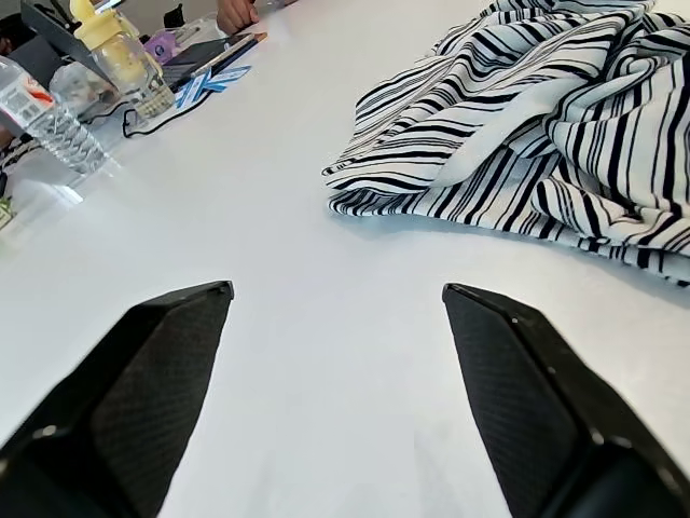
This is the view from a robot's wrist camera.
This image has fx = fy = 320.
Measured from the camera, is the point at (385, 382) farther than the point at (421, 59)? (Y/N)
N
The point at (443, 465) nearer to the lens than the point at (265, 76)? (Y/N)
Y
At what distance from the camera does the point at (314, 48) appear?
around 495 mm
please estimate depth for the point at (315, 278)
around 216 mm
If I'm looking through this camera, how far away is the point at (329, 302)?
around 201 mm
